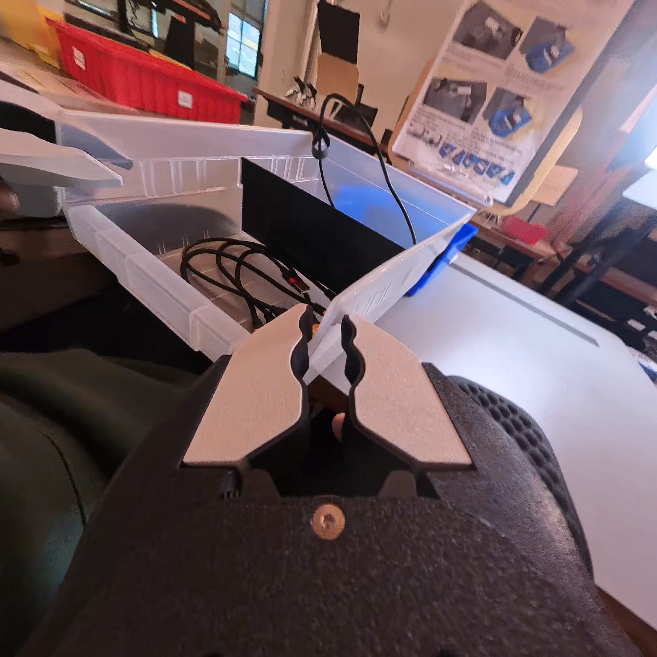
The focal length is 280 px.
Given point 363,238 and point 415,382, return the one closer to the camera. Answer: point 415,382
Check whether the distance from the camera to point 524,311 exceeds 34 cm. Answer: Yep.
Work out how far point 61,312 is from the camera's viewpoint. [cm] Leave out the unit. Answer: 30.7
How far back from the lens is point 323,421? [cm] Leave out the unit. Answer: 24.2
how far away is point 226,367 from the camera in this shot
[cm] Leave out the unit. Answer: 9.0
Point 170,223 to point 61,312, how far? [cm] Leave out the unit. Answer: 18.0
